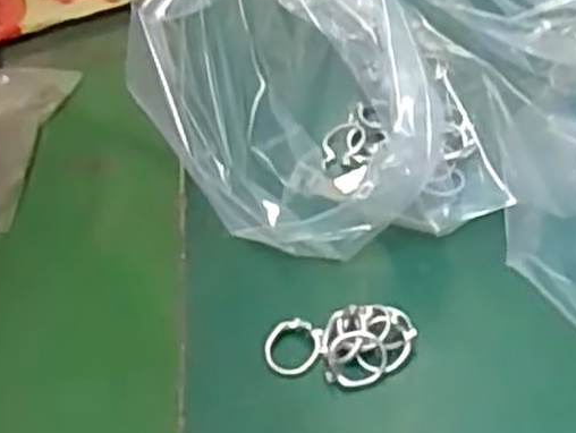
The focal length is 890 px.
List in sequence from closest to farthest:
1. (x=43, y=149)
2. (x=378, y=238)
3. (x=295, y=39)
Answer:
1. (x=378, y=238)
2. (x=295, y=39)
3. (x=43, y=149)

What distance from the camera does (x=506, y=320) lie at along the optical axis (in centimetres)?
35.9

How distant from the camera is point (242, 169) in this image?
1.334 ft

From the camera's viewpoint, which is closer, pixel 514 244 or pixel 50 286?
pixel 514 244

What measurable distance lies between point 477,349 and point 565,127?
0.397 feet

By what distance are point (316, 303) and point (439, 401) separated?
0.064m

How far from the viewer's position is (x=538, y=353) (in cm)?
34.7

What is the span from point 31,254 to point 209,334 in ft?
3.686

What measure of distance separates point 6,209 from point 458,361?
46.22 inches

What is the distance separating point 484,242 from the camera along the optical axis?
0.382 meters

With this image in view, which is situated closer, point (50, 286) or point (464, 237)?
point (464, 237)

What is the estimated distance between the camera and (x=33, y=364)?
1.285m

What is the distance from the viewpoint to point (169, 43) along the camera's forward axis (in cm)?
41.4

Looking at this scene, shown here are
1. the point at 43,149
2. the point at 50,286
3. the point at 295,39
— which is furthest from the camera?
the point at 43,149

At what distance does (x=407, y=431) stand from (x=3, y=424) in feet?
3.272

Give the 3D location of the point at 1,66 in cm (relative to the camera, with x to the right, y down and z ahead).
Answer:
(-53.1, -28.1, 168.0)

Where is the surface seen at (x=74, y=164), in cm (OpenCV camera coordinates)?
(-36.0, -8.8, 152.9)

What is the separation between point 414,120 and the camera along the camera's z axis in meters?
0.351

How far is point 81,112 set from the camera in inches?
62.55

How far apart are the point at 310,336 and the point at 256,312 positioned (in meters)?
0.026

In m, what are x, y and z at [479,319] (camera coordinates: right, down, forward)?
(0.079, 0.042, 0.363)

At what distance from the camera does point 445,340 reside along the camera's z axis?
1.174ft
